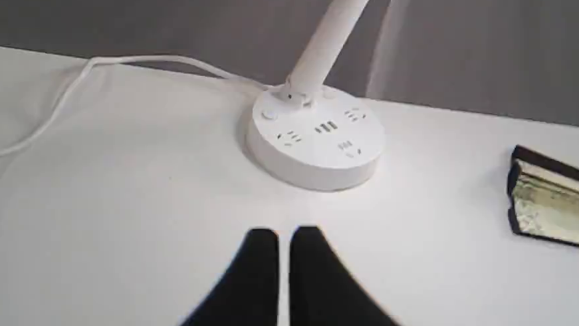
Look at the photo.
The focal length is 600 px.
- how about the point at x=333, y=242, is it farther than 25 centimeters from the camera
Yes or no?
- Yes
- What's the 3D distance the point at x=108, y=110 to the point at x=333, y=242?
- 27.0 centimeters
- Depth estimate for the point at x=108, y=110, please.
- 61.9 centimeters
